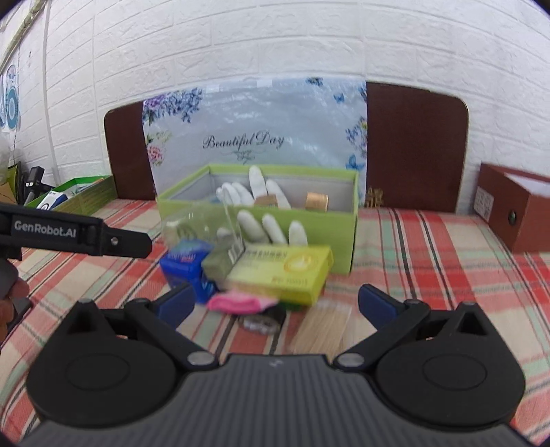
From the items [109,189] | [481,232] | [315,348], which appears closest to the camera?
[315,348]

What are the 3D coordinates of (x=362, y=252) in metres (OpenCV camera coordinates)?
(0.124, 0.042, 0.346)

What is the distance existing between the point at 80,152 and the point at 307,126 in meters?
0.70

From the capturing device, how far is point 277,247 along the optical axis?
0.952 feet

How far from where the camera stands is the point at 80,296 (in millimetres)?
280

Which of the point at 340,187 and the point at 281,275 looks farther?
the point at 340,187

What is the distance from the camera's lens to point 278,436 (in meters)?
0.03

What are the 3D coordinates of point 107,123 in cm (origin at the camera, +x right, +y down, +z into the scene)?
(-44.8, -26.4, 53.8)

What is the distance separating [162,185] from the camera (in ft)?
1.86

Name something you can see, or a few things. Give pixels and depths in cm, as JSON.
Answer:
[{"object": "yellow medicine box", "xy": [285, 272], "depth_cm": 24.8}, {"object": "pink cuff", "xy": [237, 303], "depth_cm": 23.0}]

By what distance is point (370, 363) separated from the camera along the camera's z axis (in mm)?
55

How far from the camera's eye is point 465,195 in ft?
1.41

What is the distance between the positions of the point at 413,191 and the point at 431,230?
103mm

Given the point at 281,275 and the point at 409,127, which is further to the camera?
the point at 409,127

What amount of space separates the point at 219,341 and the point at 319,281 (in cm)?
11.5

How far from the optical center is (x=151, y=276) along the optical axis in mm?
325

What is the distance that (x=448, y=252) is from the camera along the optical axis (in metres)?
0.32

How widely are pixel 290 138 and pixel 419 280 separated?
12.84 inches
